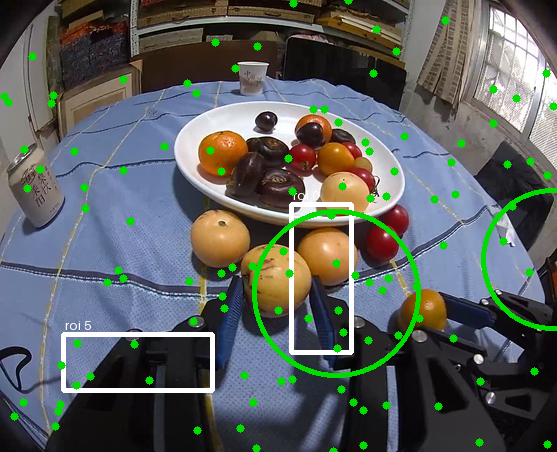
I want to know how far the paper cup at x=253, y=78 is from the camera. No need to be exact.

About 40 centimetres.

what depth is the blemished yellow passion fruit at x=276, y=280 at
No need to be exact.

About 10 centimetres.

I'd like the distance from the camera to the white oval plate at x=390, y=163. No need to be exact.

About 23 centimetres.

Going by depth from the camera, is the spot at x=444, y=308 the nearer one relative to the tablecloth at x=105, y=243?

Yes.

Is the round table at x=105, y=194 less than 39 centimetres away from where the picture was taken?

Yes.

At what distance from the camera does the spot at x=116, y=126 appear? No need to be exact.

About 30 centimetres.

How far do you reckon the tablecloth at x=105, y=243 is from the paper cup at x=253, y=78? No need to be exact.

About 45 centimetres.

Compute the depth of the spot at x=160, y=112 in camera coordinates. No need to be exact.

About 33 centimetres.

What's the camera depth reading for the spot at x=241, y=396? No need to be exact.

About 9 centimetres.

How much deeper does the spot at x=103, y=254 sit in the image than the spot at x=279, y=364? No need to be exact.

About 3 centimetres.

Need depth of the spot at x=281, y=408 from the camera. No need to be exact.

About 9 centimetres.

